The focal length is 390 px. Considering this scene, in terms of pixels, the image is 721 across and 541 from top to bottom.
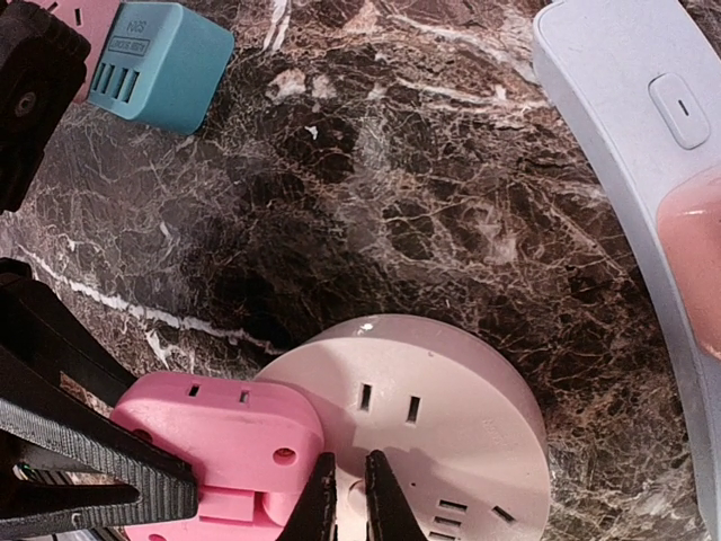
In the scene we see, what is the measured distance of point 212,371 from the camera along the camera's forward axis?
0.153m

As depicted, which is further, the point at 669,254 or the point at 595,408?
the point at 595,408

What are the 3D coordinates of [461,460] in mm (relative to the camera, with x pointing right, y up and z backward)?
(28, -47, -86)

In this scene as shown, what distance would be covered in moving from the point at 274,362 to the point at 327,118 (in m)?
0.080

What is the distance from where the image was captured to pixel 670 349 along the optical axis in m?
0.082

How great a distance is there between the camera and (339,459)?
0.098 meters

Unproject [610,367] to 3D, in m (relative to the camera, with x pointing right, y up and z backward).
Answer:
(0.078, -0.029, -0.096)

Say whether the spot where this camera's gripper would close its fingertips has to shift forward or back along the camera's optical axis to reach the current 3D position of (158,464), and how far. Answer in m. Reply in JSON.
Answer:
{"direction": "back", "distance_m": 0.017}

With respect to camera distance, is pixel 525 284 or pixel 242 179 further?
pixel 242 179

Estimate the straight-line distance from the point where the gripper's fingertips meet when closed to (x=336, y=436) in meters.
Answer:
0.009

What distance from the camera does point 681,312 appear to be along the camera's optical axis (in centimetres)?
6.6

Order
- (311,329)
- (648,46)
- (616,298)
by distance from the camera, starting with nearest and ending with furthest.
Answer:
(648,46) → (616,298) → (311,329)

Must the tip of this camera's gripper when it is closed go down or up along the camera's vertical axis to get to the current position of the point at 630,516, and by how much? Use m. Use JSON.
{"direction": "down", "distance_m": 0.035}

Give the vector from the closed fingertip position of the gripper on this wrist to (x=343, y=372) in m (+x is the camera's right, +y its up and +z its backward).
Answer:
(-0.002, 0.026, -0.002)

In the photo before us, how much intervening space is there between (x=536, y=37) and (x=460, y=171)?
46mm

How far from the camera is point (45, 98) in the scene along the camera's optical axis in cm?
7.1

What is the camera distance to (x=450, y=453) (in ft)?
0.285

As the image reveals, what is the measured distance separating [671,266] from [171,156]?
0.180 m

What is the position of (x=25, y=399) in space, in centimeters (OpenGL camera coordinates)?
(-7.1, -2.8, -6.1)

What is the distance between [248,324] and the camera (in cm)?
14.3

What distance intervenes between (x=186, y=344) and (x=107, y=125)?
128 millimetres

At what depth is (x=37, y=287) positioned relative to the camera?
0.096 metres

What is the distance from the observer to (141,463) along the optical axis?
73 millimetres

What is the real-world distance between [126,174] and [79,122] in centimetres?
7.2

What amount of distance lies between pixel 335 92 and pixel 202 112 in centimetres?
5.9

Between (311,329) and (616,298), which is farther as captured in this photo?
(311,329)

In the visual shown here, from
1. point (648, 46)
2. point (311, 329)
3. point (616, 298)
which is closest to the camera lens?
point (648, 46)
